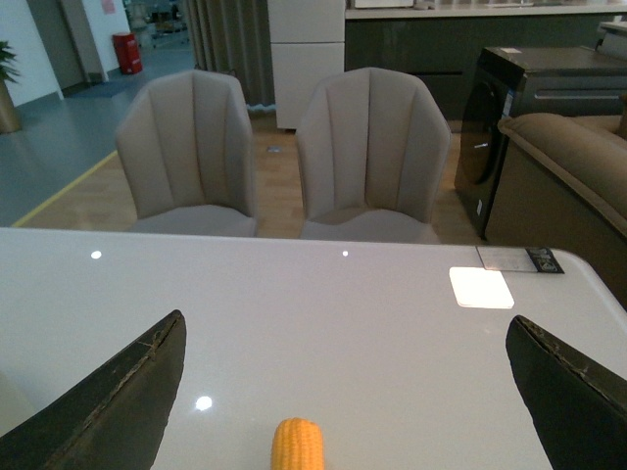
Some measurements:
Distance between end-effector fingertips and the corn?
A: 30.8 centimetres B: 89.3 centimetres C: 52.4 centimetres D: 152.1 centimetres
A: 30.8 centimetres
